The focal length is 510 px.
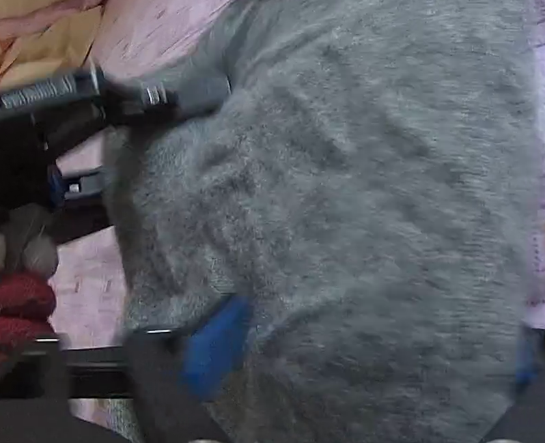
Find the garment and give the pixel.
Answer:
[373, 149]

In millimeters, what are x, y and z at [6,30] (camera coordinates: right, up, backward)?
(-459, 304, -731)

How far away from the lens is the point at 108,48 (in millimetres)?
631

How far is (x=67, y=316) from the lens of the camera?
19.96 inches

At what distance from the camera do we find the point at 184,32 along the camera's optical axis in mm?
435

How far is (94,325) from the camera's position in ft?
1.425

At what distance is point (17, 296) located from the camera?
0.689 ft

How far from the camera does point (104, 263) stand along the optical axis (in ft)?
1.445

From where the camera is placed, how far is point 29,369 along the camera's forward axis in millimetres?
87

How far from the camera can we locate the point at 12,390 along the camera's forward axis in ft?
0.269
